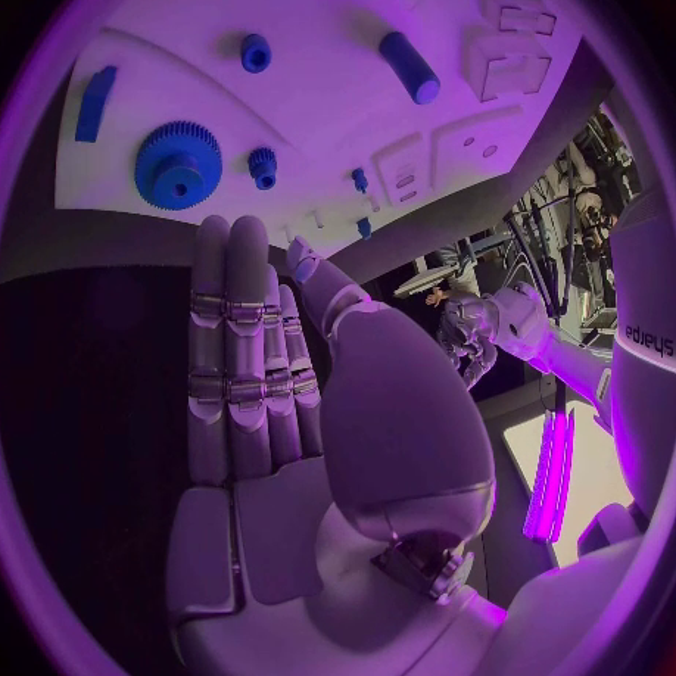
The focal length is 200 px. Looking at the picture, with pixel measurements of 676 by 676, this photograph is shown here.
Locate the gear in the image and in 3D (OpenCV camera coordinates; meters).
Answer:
(178, 164), at (-0.093, -0.083, 0.076)

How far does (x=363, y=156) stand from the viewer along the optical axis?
0.531 ft

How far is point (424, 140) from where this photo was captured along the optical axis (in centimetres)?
15.3

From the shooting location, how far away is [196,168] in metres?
0.087

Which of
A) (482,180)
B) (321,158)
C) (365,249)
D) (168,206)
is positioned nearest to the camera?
(168,206)

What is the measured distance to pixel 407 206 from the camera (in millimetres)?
279

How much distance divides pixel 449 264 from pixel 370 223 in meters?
1.506

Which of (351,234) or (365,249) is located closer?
(351,234)

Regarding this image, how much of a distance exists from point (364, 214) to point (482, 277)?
4.826 feet

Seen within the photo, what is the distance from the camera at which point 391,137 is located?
145mm

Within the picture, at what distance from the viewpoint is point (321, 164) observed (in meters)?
0.156

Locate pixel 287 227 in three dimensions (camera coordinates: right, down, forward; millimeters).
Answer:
(-63, -112, 232)

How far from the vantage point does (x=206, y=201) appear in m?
0.134

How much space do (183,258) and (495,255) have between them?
1768mm

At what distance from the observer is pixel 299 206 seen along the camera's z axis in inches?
8.05

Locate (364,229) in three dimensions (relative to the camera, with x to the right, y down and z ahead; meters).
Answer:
(0.041, -0.133, 0.283)

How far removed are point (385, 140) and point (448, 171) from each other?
4.67 inches

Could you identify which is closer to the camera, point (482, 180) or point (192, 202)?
point (192, 202)
